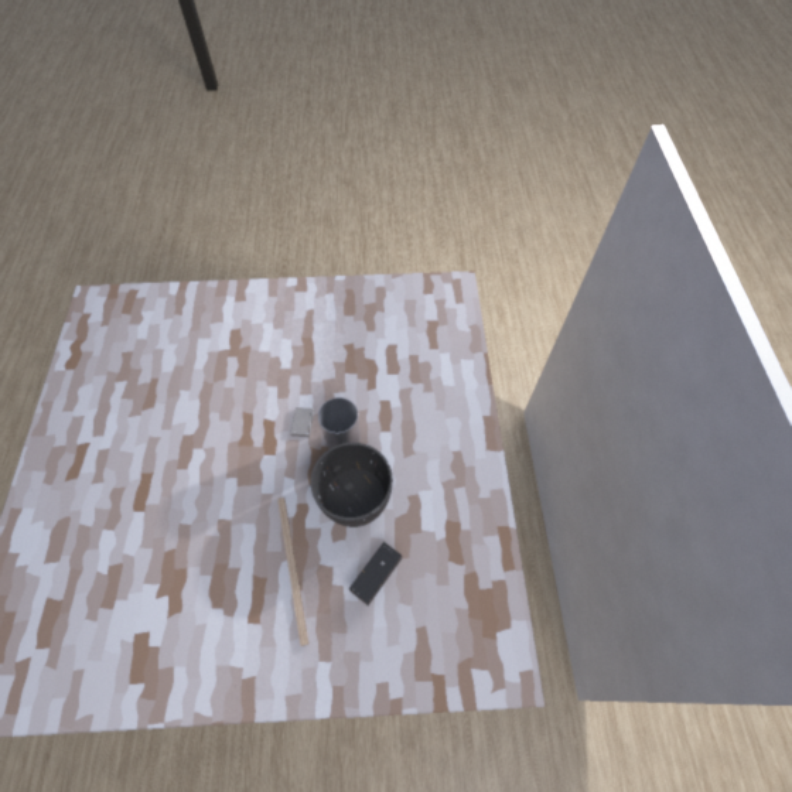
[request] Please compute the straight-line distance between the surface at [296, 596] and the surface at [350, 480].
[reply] 0.212 m
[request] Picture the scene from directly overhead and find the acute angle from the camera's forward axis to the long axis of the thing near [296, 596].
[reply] 15 degrees
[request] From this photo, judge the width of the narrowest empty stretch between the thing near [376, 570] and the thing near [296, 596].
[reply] 0.077 m
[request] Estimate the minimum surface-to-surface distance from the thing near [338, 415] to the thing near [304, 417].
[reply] 0.036 m
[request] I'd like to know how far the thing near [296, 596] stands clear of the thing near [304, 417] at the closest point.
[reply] 0.120 m
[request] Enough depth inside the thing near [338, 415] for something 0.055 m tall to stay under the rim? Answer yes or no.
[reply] yes
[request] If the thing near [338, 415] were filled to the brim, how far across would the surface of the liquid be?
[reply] 0.065 m
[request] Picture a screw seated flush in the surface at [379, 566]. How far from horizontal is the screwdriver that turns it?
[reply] 90 degrees
